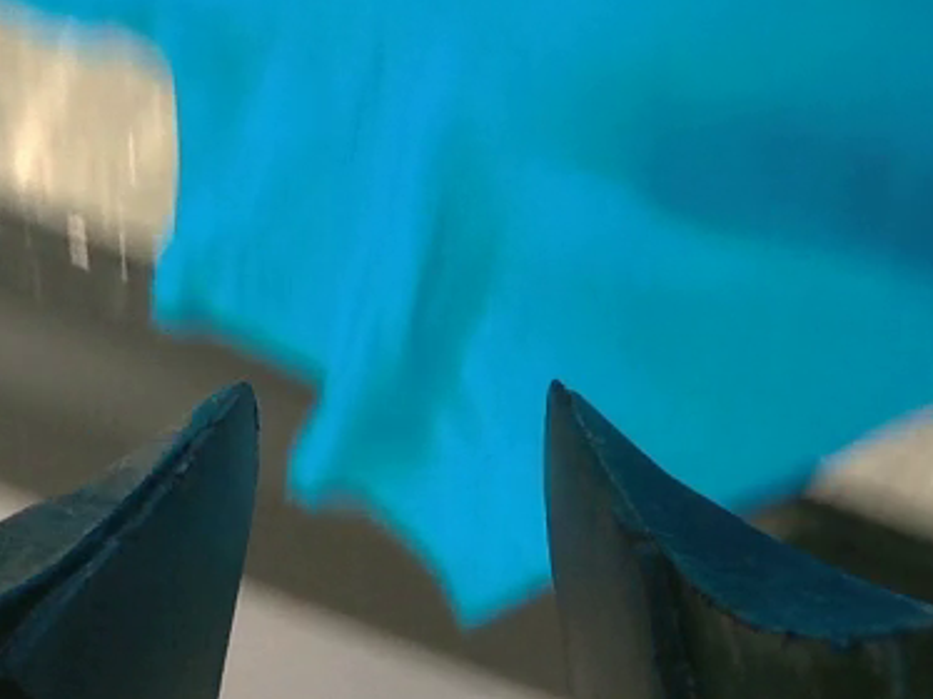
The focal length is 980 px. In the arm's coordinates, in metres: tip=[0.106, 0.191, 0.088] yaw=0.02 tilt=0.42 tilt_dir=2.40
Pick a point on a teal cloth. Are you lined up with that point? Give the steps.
Teal cloth: pixel (719, 63)
Where the gripper would land: (522, 181)
Gap right in the picture ≈ 0.037 m
Gap up in the picture ≈ 0.030 m
Picture right, in the arm's axes = (cos(yaw), sin(yaw)) = (cos(0.02), sin(0.02)) = (1.000, 0.020)
Picture up, in the arm's axes = (-sin(yaw), cos(yaw)) = (-0.020, 1.000)
Move = gap right × picture right + gap up × picture up = 0.037 × (1.000, 0.020) + 0.030 × (-0.020, 1.000) = (0.036, 0.031) m
Target = tip + move = (0.106, 0.191) + (0.036, 0.031) = (0.142, 0.222) m
Length of the move = √(0.036² + 0.031²) = 0.048 m
Lined up (within 0.02 m)? 0.048 ≥ 0.02, so no
